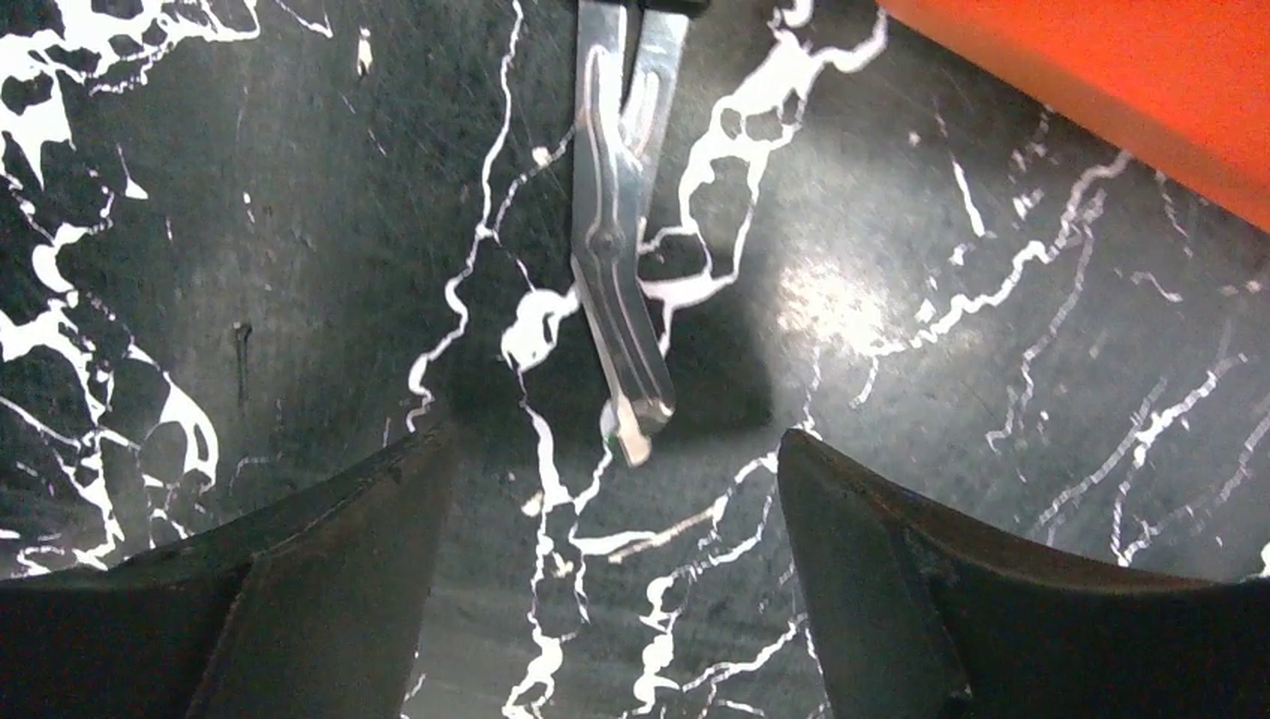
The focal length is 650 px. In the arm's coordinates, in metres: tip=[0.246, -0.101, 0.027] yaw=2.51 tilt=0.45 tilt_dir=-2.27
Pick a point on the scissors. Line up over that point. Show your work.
Scissors: pixel (619, 128)
Spot straight below the gripper: (612, 423)
Error right in the image ~ 0.001 m
Error up in the image ~ 0.068 m
Image right, in the arm's axes = (cos(yaw), sin(yaw)) = (cos(2.51), sin(2.51)) = (-0.807, 0.590)
Image up, in the arm's axes = (-sin(yaw), cos(yaw)) = (-0.590, -0.807)
Move = error right * image right + error up * image up = 0.001 * (-0.807, 0.590) + 0.068 * (-0.590, -0.807) = (-0.041, -0.054) m
Target = tip + move = (0.246, -0.101) + (-0.041, -0.054) = (0.205, -0.155) m
Length of the move = sqrt((-0.041)**2 + (-0.054)**2) = 0.068 m
Lined up before moving (within 0.02 m)? 0.068 >= 0.02, so no
